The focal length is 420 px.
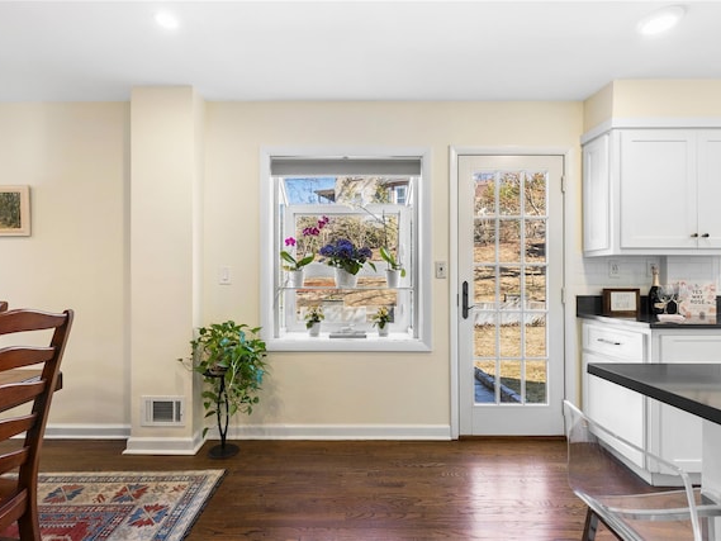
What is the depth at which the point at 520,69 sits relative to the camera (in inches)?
103

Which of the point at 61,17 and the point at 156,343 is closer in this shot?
the point at 61,17

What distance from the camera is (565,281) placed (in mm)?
3062

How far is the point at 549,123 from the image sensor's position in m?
3.08

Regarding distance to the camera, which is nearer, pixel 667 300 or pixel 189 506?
pixel 189 506

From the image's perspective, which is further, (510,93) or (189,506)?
(510,93)

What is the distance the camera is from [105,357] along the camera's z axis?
300 cm

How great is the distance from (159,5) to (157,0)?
4 cm

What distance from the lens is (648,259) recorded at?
3.02 metres

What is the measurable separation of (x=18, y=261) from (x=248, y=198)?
1.75 m

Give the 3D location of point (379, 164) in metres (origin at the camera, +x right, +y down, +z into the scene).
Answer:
(0.14, -0.80, 3.14)

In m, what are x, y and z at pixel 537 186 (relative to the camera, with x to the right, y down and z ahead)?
(1.28, -0.61, 3.09)

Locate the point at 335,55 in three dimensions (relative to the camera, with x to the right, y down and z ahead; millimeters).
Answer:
(-149, -1244, 2420)

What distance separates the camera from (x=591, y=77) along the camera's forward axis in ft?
9.00

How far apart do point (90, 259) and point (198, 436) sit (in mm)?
1504

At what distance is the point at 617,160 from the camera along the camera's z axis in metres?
2.75

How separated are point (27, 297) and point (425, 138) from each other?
10.2 feet

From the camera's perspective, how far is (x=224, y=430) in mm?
2813

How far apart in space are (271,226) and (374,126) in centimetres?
105

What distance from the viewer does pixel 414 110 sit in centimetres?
306

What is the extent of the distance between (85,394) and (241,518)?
5.77ft
